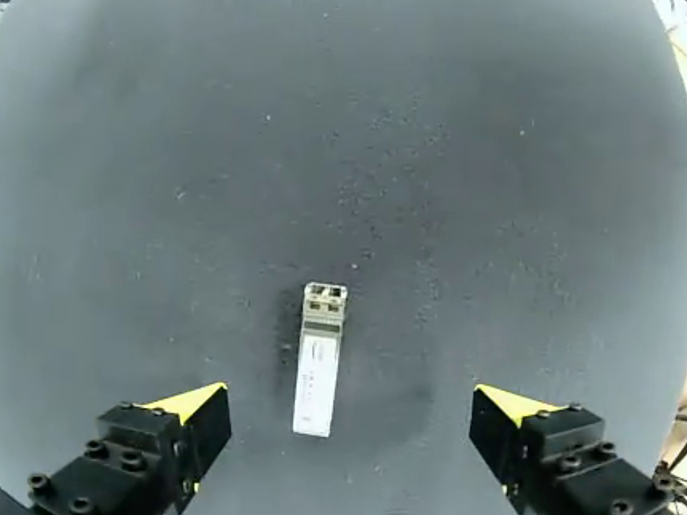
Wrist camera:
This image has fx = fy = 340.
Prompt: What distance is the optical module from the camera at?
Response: approx. 10.8 centimetres

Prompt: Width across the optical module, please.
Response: approx. 1.3 centimetres

